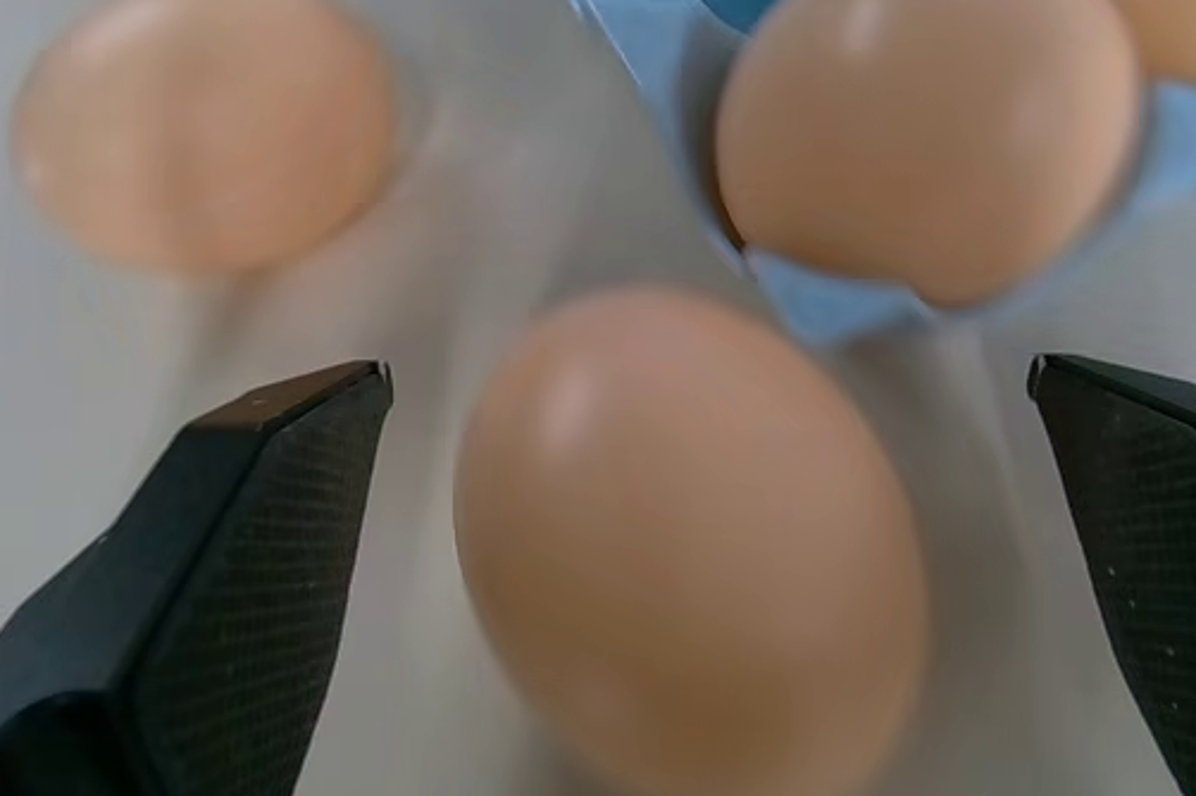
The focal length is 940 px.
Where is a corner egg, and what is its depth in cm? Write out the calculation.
Pixel: (932, 108)
Edges: (742, 52), (1128, 166)
Size in the image = √((1128 − 742)² + (166 − 52)²) = 402 px
Real size ≈ 3.9 cm
Distance = focal length × real size ÷ size in the image = 940 × 3.9 ÷ 402 = 9.1 cm
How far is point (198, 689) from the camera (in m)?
0.060
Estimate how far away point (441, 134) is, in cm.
14.5
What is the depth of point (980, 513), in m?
0.102
